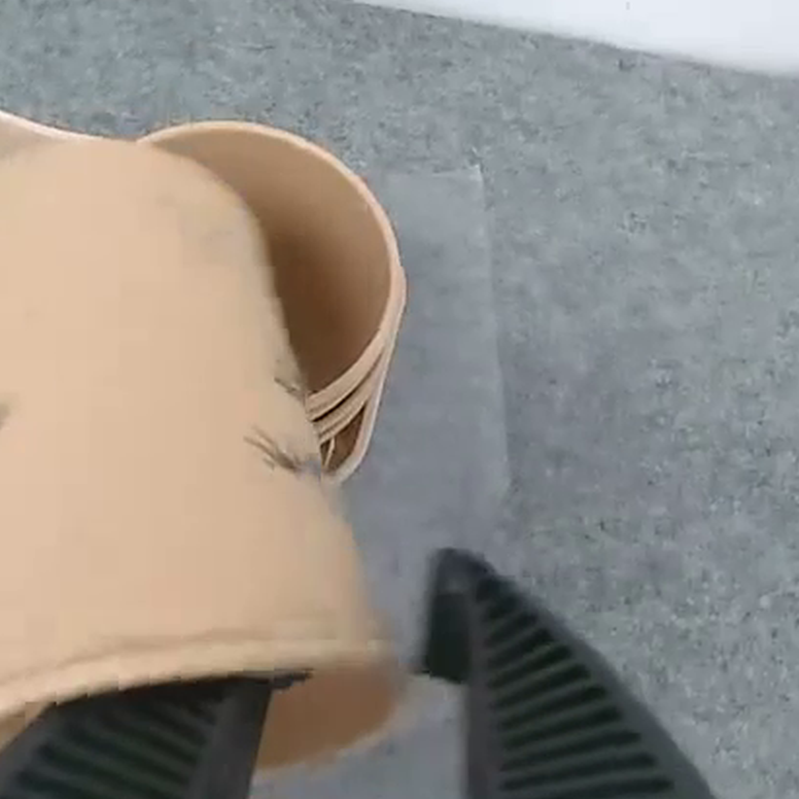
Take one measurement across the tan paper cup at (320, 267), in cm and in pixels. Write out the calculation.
Physical size ≈ 6.4 cm
Edge pixels: (232, 123), (378, 362)
Size in pixels = √((378 - 232)² + (362 - 123)²) = 280 px
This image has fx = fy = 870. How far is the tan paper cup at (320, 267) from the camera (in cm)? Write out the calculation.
Distance = focal length · physical size / size in pixels = 870 · 6.4 / 280 = 19.9 cm
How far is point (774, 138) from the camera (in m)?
0.515
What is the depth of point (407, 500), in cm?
38.8
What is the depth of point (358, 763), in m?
0.346
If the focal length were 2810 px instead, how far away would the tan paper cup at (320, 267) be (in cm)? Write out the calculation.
Distance = focal length · physical size / size in pixels = 2810 · 6.4 / 280 = 64.2 cm
